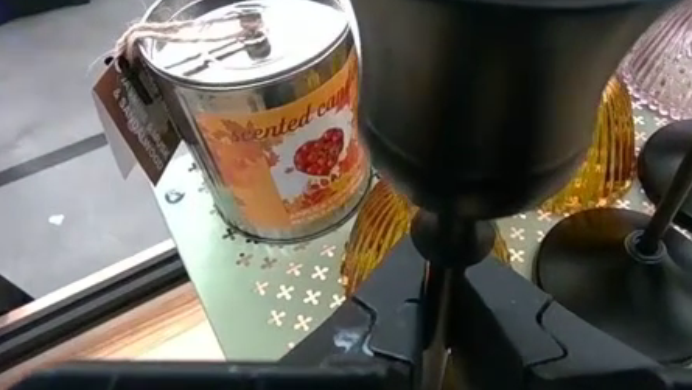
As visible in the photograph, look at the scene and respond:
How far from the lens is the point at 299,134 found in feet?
0.588

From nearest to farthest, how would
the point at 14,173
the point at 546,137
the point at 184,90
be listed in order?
the point at 546,137 < the point at 184,90 < the point at 14,173

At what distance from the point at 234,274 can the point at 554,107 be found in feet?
0.621

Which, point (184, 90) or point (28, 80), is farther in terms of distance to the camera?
point (28, 80)

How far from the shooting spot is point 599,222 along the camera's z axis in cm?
20.5

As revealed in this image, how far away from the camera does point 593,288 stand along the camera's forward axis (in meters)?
0.185

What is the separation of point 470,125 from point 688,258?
17.3 cm

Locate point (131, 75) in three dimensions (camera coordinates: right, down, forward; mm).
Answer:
(-74, -42, 180)

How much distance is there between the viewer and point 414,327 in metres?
0.068

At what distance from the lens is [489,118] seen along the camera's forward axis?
0.058 meters

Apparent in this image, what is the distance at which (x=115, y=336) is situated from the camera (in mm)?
369

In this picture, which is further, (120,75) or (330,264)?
(330,264)

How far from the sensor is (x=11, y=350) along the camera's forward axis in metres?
0.352

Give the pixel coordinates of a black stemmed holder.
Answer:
(507, 38)

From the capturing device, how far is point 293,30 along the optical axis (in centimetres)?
18.0

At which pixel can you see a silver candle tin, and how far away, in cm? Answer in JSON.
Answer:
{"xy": [260, 115], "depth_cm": 16.9}

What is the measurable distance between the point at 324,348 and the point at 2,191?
2.081m

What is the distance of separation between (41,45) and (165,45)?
8.651 ft

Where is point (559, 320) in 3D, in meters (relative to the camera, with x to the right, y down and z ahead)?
(0.029, 0.017, 0.066)
